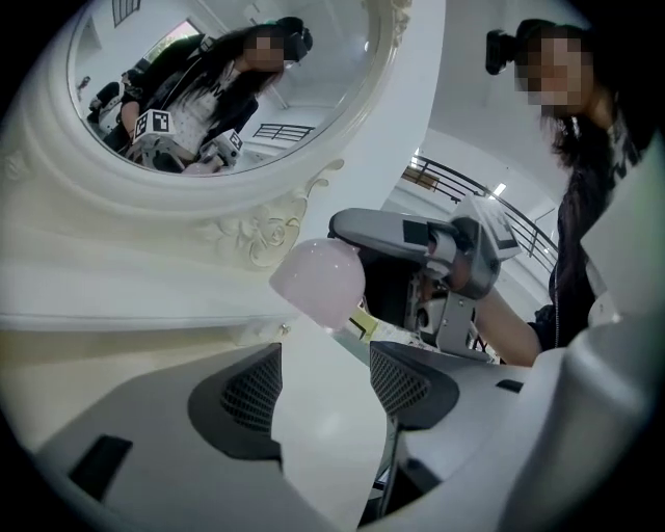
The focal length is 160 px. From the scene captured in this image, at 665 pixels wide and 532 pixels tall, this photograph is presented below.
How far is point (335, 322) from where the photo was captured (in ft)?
0.354

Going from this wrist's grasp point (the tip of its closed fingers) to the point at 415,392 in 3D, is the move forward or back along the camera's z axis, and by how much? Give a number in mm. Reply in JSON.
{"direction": "back", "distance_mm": 58}

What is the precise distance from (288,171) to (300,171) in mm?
29

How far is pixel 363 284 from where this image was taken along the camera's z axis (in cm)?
12.1

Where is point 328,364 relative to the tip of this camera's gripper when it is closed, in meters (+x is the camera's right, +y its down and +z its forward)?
(-0.011, 0.177, 0.223)

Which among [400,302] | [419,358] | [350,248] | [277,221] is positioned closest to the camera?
[419,358]

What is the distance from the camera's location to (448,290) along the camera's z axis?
0.111m

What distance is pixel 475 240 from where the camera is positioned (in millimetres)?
105

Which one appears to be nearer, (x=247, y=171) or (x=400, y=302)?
(x=400, y=302)

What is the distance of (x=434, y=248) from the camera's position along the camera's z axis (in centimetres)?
11.1

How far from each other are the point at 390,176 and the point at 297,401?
0.891m

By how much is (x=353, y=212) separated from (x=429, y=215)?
9.968 feet

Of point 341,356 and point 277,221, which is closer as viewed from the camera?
point 277,221

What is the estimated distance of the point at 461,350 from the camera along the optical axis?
0.096 m

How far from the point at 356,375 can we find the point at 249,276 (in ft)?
1.141

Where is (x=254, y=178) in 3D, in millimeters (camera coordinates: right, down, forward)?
(-113, -131, 202)

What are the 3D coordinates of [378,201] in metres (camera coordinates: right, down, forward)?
(0.249, -0.336, 0.753)

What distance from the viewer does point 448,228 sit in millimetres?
110

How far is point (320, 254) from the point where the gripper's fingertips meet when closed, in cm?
6.4

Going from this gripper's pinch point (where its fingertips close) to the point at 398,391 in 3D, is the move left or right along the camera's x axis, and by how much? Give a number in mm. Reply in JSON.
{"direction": "right", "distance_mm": 26}

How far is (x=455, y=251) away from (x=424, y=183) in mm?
3536

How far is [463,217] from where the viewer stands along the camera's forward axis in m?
0.102

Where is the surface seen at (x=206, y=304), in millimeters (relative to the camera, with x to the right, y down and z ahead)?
(-147, 46, 155)

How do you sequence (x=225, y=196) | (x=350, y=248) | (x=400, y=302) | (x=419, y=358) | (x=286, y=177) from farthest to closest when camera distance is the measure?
(x=286, y=177) → (x=225, y=196) → (x=400, y=302) → (x=350, y=248) → (x=419, y=358)

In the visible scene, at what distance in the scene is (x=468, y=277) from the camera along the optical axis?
97 millimetres

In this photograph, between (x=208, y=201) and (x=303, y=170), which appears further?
(x=303, y=170)

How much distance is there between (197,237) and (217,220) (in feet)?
0.125
